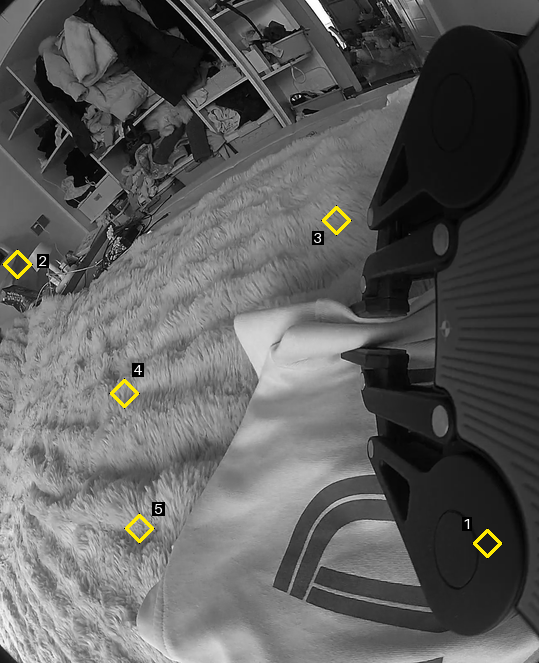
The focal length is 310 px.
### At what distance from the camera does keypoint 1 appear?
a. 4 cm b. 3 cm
a

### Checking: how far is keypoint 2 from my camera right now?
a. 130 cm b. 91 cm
a

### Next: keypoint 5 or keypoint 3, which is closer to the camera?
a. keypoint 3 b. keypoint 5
b

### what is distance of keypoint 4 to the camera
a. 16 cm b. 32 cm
b

